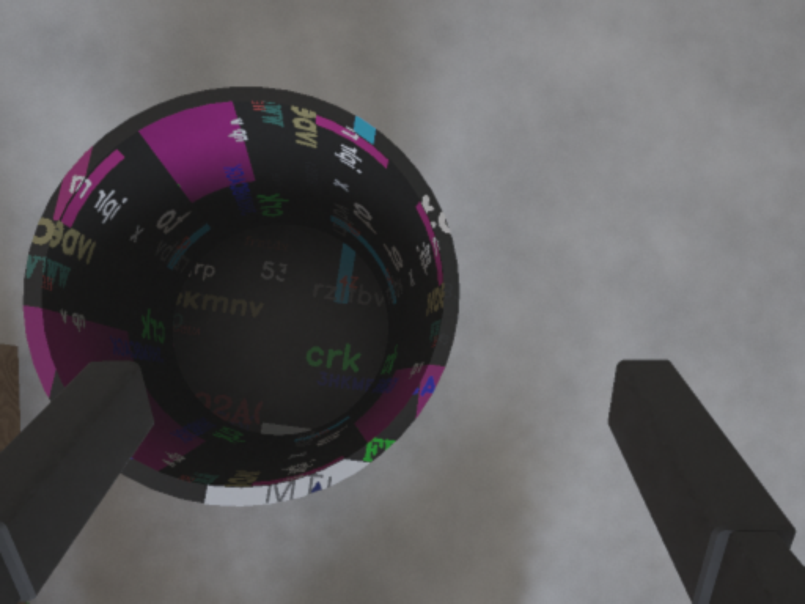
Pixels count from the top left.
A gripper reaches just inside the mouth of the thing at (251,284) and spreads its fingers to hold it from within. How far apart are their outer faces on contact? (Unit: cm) 11.0 cm
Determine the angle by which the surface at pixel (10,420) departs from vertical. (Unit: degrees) 0°
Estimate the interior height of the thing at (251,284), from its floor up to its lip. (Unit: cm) 10.5 cm
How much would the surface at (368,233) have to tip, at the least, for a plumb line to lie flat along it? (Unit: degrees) 4°
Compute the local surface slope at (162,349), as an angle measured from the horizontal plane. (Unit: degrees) 86°
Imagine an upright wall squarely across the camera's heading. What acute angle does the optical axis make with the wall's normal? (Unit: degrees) 79°
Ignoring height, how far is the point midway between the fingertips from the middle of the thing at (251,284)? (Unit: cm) 4.4 cm
